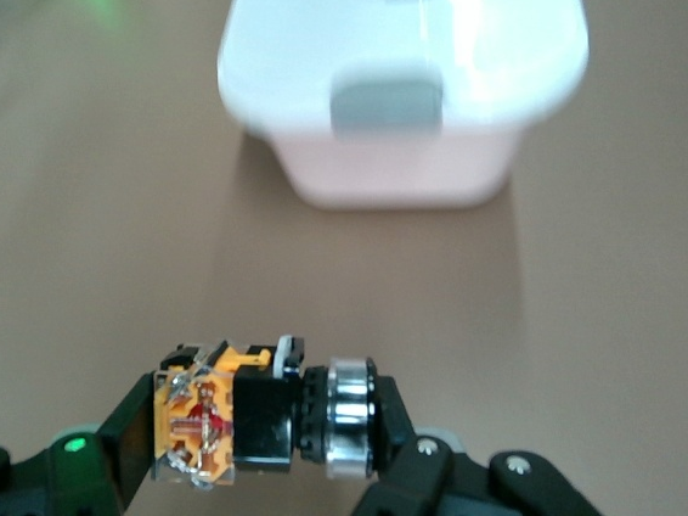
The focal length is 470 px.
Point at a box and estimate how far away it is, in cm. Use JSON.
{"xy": [402, 67], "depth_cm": 27.7}
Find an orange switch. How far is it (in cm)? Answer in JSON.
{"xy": [257, 415], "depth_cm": 13.3}
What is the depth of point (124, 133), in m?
0.517
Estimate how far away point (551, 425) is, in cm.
30.7
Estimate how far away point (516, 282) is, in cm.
35.7
